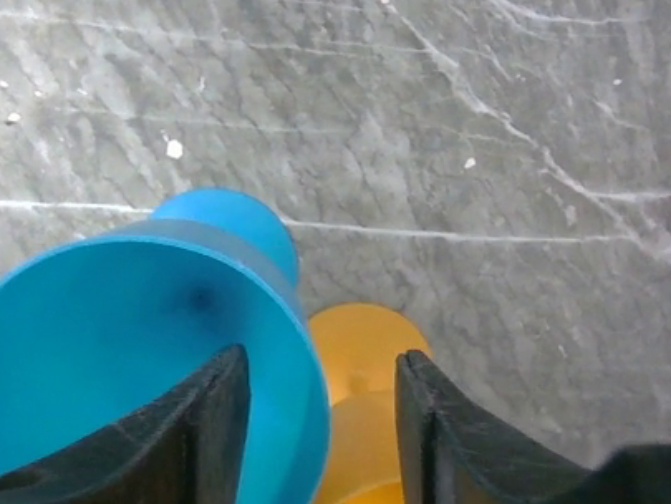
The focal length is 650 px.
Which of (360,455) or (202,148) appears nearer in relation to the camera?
(360,455)

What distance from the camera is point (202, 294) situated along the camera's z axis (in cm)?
24.7

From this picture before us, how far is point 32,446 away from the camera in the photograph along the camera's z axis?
160 mm

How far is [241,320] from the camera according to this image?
24.1 centimetres

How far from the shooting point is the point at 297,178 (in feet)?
0.959

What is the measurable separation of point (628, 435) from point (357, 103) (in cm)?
21.6

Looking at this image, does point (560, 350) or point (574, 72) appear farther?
point (560, 350)

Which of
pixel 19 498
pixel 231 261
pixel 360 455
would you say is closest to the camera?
pixel 19 498

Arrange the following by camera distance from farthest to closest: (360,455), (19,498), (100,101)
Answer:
(100,101) > (360,455) > (19,498)

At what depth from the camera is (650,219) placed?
1.002 feet

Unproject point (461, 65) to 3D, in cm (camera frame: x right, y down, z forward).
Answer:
(5.5, -8.1, 28.7)

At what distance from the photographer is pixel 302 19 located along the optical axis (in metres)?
0.280

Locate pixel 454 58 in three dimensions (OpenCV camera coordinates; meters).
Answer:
(0.052, -0.084, 0.287)

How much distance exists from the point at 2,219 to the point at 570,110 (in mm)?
257

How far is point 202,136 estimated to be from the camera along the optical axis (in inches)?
11.28

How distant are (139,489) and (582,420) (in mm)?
300

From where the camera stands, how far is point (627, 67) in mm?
292

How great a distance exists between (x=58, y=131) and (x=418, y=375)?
0.728 feet

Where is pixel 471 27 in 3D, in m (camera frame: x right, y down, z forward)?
(0.059, -0.097, 0.285)

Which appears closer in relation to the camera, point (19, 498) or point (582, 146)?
point (19, 498)

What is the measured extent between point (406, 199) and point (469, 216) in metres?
0.030

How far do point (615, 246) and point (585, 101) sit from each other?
0.069m

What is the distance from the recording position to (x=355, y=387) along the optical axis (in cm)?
30.2
